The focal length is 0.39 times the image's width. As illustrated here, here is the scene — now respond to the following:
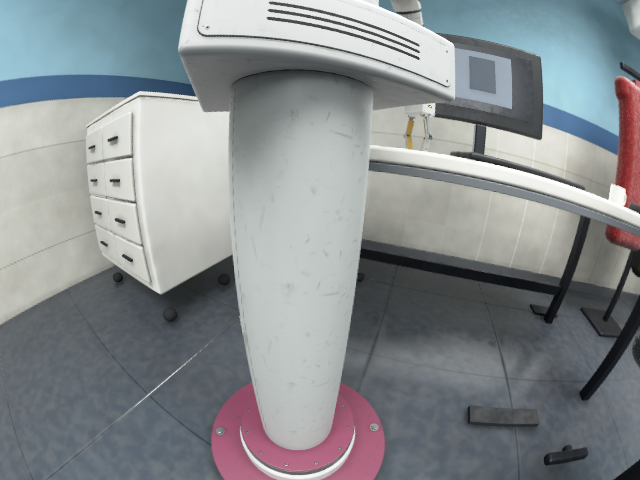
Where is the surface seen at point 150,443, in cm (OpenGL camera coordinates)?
(-49.3, -59.2, -42.5)

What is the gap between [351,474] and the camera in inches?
16.31

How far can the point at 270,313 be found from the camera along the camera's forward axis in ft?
0.895

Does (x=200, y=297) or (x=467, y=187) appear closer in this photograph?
(x=200, y=297)

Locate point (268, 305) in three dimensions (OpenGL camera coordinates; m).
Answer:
(-0.058, -0.074, -0.270)

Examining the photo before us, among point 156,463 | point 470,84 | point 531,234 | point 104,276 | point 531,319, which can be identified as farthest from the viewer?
point 531,234

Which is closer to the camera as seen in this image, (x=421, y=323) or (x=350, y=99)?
(x=350, y=99)

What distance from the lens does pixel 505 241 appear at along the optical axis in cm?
147.4

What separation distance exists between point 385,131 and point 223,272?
1.444m

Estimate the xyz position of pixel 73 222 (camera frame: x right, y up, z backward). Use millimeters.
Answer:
(-1556, 110, -1012)

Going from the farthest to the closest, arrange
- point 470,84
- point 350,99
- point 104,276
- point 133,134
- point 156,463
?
point 104,276, point 470,84, point 133,134, point 156,463, point 350,99

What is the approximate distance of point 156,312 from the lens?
1.005 m

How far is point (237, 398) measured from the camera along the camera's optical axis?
621 mm

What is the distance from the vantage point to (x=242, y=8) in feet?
0.394

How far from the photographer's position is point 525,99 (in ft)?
2.209

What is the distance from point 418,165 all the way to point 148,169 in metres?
0.859

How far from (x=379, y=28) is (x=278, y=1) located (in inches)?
3.65

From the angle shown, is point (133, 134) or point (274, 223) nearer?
point (274, 223)

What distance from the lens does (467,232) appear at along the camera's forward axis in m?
1.581

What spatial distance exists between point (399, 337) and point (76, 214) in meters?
1.978

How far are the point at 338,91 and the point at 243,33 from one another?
100 mm

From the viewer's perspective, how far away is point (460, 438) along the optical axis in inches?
19.84

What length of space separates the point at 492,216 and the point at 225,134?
1.760 meters
